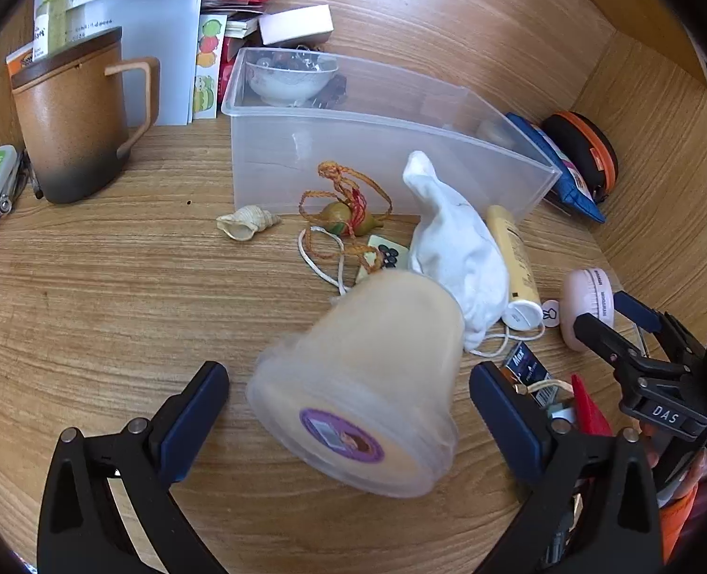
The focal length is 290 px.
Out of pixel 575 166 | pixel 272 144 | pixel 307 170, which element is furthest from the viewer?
pixel 575 166

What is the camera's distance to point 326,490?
0.097m

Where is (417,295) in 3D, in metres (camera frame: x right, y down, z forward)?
(0.023, 0.003, 0.102)

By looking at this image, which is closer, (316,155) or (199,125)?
(316,155)

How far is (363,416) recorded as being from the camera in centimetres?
6.9

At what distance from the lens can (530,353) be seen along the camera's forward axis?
158 mm

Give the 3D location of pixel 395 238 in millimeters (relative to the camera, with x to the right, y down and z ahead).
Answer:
(28, -32, 189)

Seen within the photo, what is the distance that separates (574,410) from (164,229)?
0.786 feet

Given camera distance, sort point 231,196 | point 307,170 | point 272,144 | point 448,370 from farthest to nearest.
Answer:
point 231,196 > point 307,170 > point 272,144 > point 448,370

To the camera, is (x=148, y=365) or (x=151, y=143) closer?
(x=148, y=365)

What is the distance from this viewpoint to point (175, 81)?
172mm

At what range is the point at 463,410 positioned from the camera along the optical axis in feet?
0.437

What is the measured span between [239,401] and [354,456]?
5.5 cm

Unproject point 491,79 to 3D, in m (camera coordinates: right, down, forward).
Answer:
(0.206, -0.306, 0.311)

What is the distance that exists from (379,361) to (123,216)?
7.02 inches

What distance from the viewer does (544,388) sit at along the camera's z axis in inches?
5.69

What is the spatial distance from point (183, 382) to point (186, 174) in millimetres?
147

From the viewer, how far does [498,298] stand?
0.133 meters

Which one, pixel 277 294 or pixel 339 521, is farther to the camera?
pixel 277 294

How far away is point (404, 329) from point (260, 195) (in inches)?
4.46

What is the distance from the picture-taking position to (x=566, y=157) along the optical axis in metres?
0.295

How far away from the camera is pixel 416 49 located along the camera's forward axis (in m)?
0.277

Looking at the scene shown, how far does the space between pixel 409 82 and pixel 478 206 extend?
15.6 centimetres
